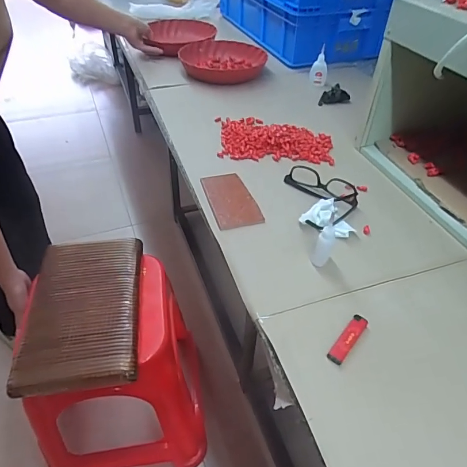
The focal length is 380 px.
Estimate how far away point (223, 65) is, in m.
1.08
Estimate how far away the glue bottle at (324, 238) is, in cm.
53.0
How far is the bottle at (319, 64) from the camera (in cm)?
102.0
